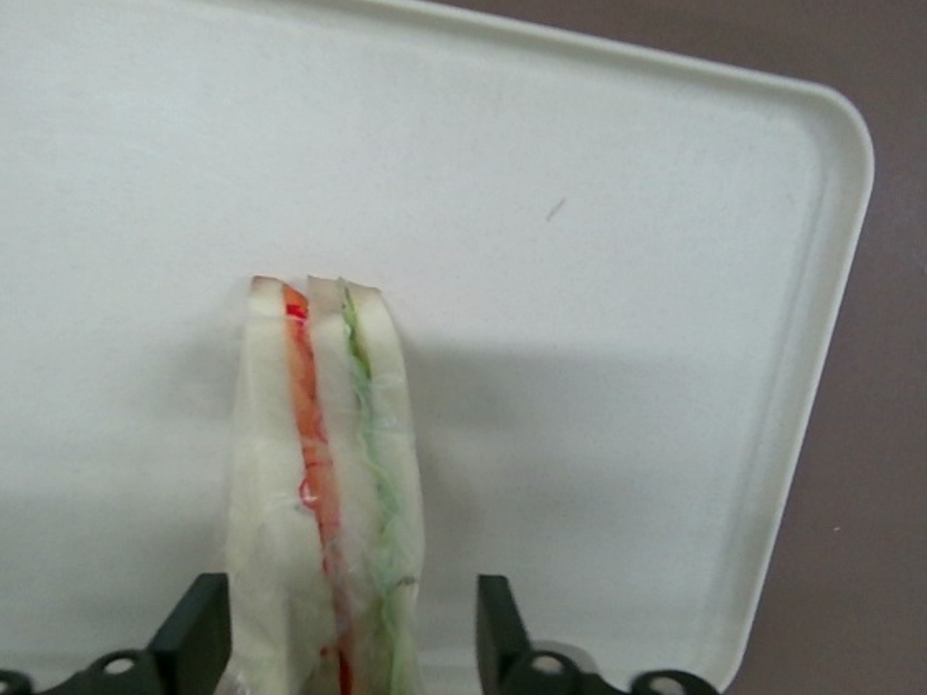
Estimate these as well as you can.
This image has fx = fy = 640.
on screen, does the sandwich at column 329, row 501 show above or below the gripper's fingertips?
above
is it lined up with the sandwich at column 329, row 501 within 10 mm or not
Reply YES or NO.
NO
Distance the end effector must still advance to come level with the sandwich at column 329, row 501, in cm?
2.0 cm
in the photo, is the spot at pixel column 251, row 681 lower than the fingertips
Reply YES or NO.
YES
